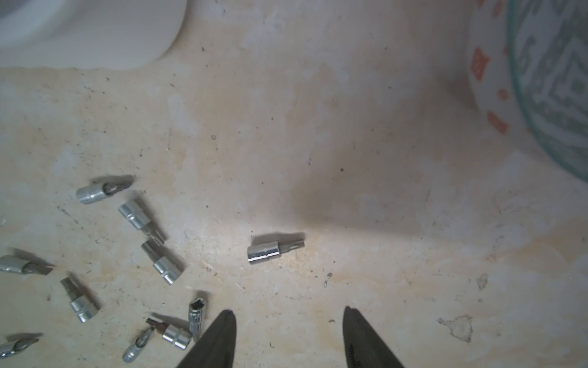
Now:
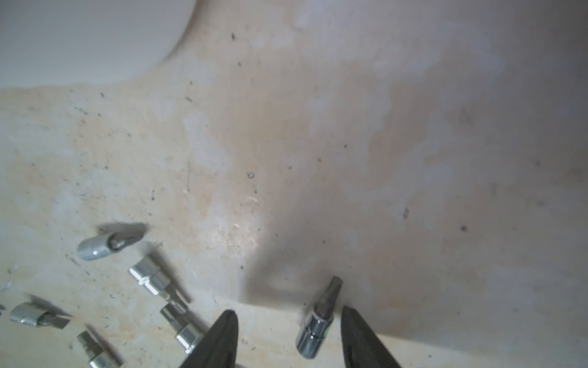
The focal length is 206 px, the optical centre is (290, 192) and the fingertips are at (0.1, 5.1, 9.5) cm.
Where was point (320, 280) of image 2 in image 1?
[261, 211]
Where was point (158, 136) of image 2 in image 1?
[148, 109]
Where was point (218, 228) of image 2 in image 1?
[190, 176]
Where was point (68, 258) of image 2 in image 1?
[60, 209]
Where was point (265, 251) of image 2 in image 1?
[223, 192]
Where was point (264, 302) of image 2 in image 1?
[223, 233]
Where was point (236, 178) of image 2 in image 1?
[203, 139]
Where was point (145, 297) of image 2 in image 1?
[128, 238]
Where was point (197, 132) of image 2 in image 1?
[177, 107]
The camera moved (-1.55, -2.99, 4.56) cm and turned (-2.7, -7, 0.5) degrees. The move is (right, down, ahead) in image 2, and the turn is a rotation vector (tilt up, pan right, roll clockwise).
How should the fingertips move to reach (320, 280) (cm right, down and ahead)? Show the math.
Match in image 1: (261, 211)
Lens distortion: small
With the camera's turn undone = (261, 211) rotated by (2.7, 7, -0.5) degrees = (287, 201)
Shift in y = 201 - 280 = -79 px
Pixels from centre = 201 - 192 = 9 px
Depth = (focal length * move down - pixels from centre * move ahead) / shift = (206 * (-2.99) - 9 * 4.56) / (-79) = (-615.94 - 41.04) / (-79) = -656.98 / (-79) = 8.3 cm
Right of the camera ≈ 1.2 cm
Down from the camera ≈ 3.3 cm
Offset = (right, down, depth) - fingertips = (1.2, 3.3, 8.3) - (0.1, 5.1, 9.5) = (1.1, -1.8, -1.2) cm
Between the fingers? no
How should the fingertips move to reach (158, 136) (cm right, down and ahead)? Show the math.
Match in image 1: (148, 109)
Lens distortion: small, but non-square pixels can throw off triangulation
Depth ≈ 8.4 cm
Right of the camera ≈ -5.4 cm
Down from the camera ≈ -2.1 cm
Offset = (right, down, depth) - fingertips = (-5.4, -2.1, 8.4) - (0.1, 5.1, 9.5) = (-5.5, -7.2, -1.1) cm
Between the fingers? no
